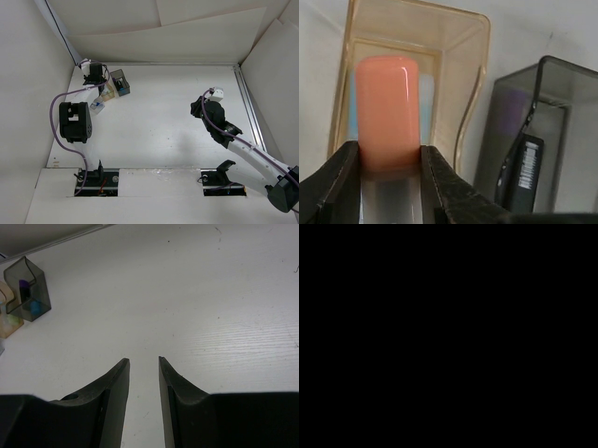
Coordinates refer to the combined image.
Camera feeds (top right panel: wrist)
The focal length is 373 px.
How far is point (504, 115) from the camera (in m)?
0.247
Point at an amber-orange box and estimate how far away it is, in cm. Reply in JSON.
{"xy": [465, 53], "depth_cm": 23.3}
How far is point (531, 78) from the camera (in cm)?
22.3
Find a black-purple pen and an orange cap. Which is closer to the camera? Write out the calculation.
Black-purple pen: at (529, 167), depth: about 26.2 cm
Orange cap: at (387, 112), depth: about 13.4 cm
Compare the depths: 13.4 < 26.2
Answer: orange cap
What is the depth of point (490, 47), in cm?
28.1
